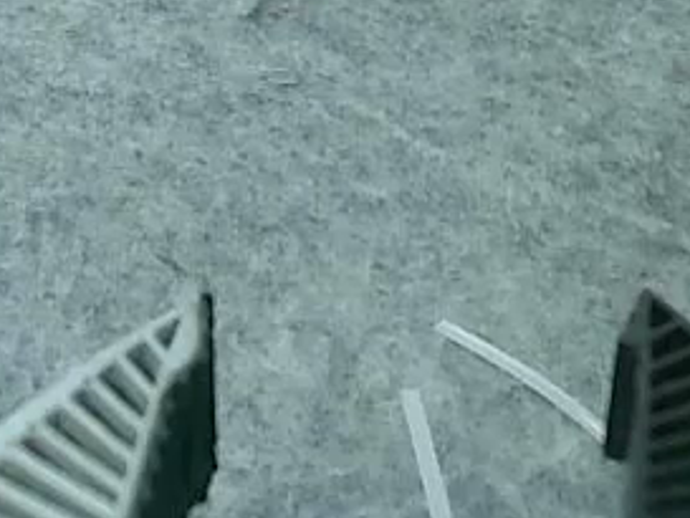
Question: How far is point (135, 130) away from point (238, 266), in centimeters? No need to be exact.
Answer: 4 centimeters

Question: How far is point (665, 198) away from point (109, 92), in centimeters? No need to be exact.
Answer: 13 centimeters

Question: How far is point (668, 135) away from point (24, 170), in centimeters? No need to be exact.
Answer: 15 centimeters

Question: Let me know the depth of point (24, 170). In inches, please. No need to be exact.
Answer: 9 inches

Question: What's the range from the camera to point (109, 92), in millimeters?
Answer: 254 millimeters

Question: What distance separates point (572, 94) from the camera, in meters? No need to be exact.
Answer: 0.28 meters

